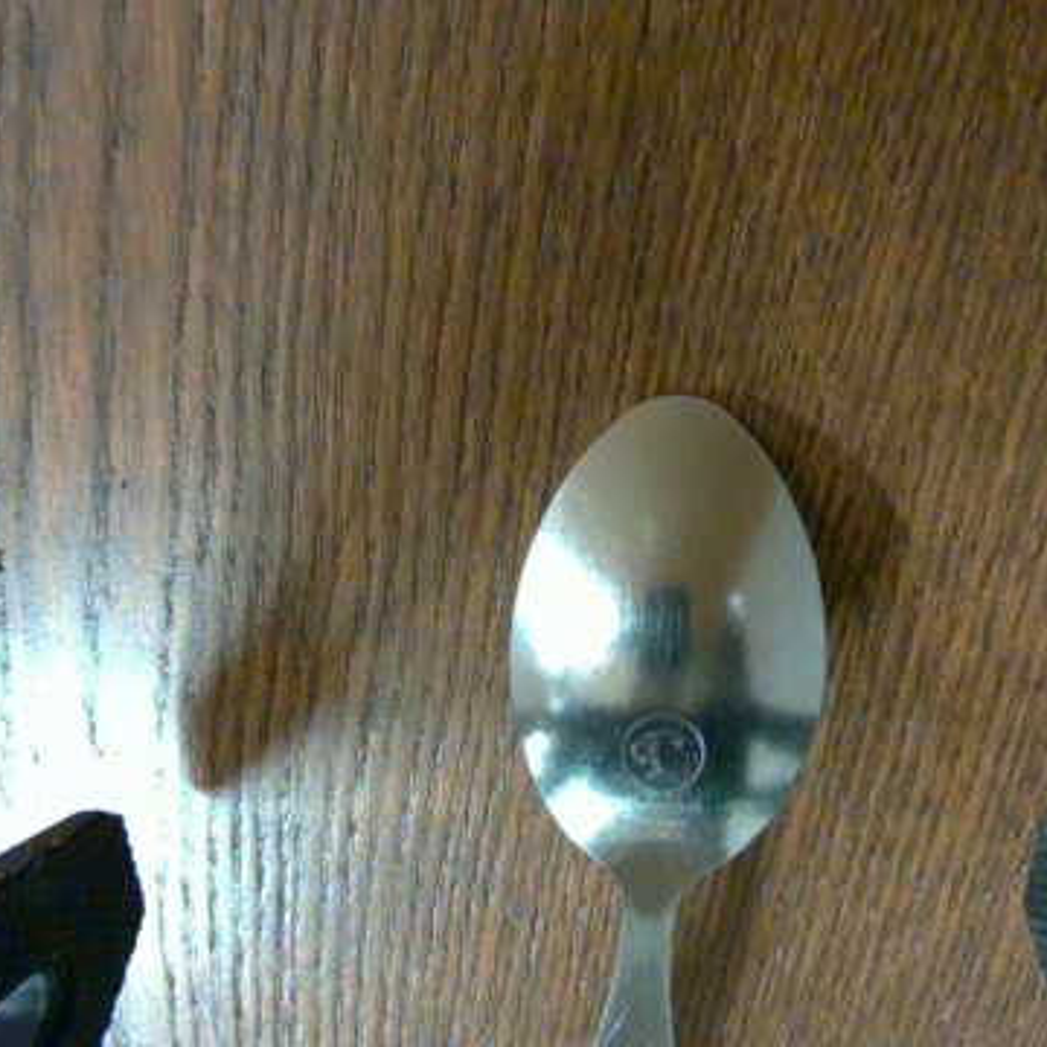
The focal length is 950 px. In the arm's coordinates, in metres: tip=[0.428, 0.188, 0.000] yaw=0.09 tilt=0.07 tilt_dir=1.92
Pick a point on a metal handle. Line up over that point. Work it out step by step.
Metal handle: at (650, 943)
Going straight down, the gripper lands at: (582, 801)
Error right in the image ≈ 0.007 m
Error up in the image ≈ -0.004 m
Image right, in the arm's axes = (cos(yaw), sin(yaw)) = (cos(0.09), sin(0.09)) = (0.996, 0.090)
Image up, in the arm's axes = (-sin(yaw), cos(yaw)) = (-0.090, 0.996)
Move = error right * image right + error up * image up = 0.007 * (0.996, 0.090) + (-0.004) * (-0.090, 0.996) = (0.007, -0.003) m
Goal = tip + move = (0.428, 0.188) + (0.007, -0.003) = (0.435, 0.185) m
Distance to move = sqrt(0.007^2 + (-0.003)^2) = 0.008 m
Already lined up (within 0.02 m)? 0.008 < 0.02, so yes
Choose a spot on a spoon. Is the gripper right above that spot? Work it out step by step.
Spoon: at (667, 620)
Going straight down, the gripper lands at: (582, 801)
Error right in the image ≈ 0.008 m
Error up in the image ≈ 0.028 m
Image right, in the arm's axes = (cos(yaw), sin(yaw)) = (cos(0.09), sin(0.09)) = (0.996, 0.090)
Image up, in the arm's axes = (-sin(yaw), cos(yaw)) = (-0.090, 0.996)
Move = error right * image right + error up * image up = 0.008 * (0.996, 0.090) + 0.028 * (-0.090, 0.996) = (0.005, 0.029) m
Goal = tip + move = (0.428, 0.188) + (0.005, 0.029) = (0.433, 0.217) m
Distance to move = sqrt(0.005^2 + 0.029^2) = 0.029 m
Lined up (within 0.02 m)? 0.029 >= 0.02, so no
